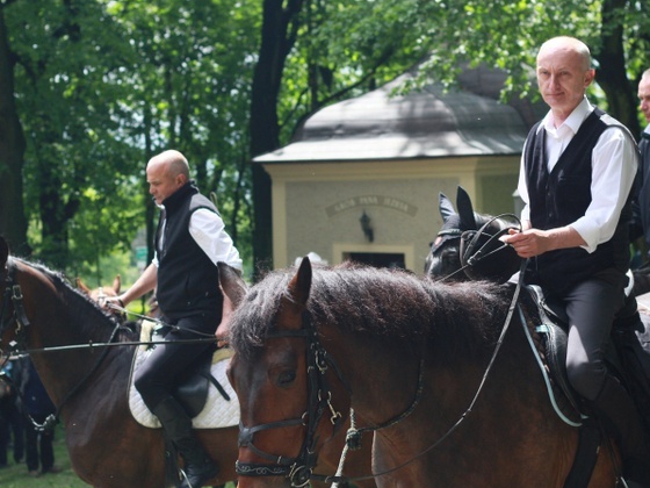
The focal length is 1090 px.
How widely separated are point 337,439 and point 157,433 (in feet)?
5.02

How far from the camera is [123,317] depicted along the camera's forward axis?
27.0 feet

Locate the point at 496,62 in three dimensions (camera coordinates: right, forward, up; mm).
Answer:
(2640, 16717, 2801)

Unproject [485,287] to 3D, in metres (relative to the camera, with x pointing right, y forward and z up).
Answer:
(0.71, 4.81, -0.19)

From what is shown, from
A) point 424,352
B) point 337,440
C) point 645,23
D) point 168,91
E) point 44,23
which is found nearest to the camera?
point 424,352

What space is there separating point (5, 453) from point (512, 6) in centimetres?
1015

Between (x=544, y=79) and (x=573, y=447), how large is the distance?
160 cm

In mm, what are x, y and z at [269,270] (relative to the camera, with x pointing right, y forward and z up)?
(-226, 4461, -107)

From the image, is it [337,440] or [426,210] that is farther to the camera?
[426,210]

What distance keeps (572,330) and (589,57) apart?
3.91ft

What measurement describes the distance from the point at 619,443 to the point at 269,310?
69.8 inches

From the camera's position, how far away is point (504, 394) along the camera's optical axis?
4.52 m

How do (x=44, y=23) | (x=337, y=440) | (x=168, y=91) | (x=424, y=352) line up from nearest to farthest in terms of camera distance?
(x=424, y=352), (x=337, y=440), (x=44, y=23), (x=168, y=91)

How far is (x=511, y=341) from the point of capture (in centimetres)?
465

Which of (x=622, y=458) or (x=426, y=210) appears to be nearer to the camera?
(x=622, y=458)

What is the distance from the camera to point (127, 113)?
26.1 meters

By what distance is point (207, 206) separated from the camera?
7328mm

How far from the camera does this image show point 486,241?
5207 mm

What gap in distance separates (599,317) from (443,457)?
910 millimetres

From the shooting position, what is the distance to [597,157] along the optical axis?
4528 millimetres

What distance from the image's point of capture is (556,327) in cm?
475

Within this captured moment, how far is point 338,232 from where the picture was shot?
66.9ft
